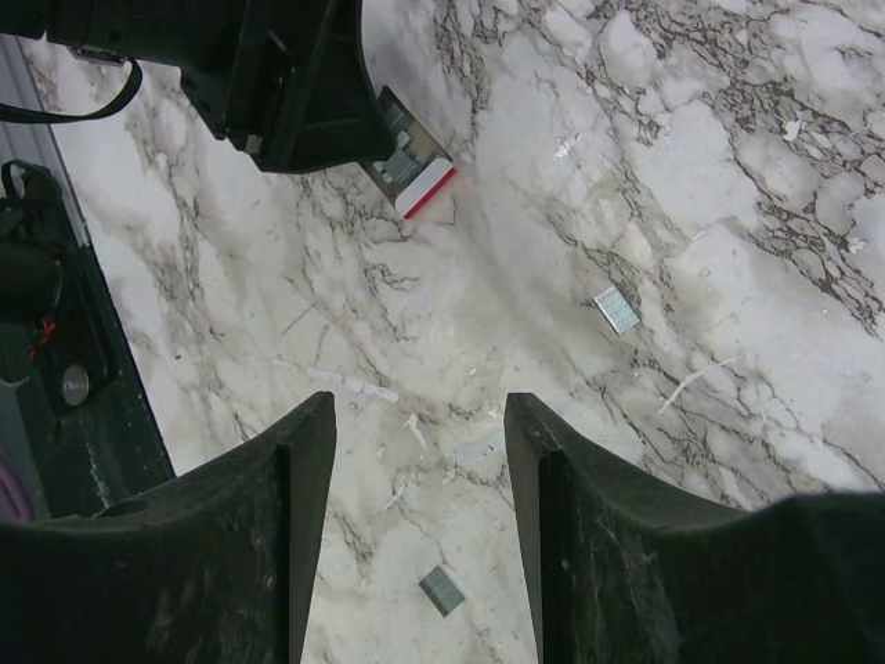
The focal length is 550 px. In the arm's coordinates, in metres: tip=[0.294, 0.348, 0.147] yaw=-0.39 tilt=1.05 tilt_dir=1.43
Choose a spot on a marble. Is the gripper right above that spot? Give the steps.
Marble: at (678, 152)
Where the gripper would land: (533, 398)
Gap right in the image ≈ 0.073 m
Gap up in the image ≈ 0.111 m
Image right, in the arm's axes = (cos(yaw), sin(yaw)) = (cos(-0.39), sin(-0.39)) = (0.925, -0.380)
Image up, in the arm's axes = (-sin(yaw), cos(yaw)) = (0.380, 0.925)
Move = gap right * image right + gap up * image up = 0.073 * (0.925, -0.380) + 0.111 * (0.380, 0.925) = (0.110, 0.075) m
New position = tip + move = (0.294, 0.348) + (0.110, 0.075) = (0.404, 0.423) m
Distance to move = sqrt(0.110^2 + 0.075^2) = 0.133 m
Lined up (within 0.02 m)? 0.133 >= 0.02, so no
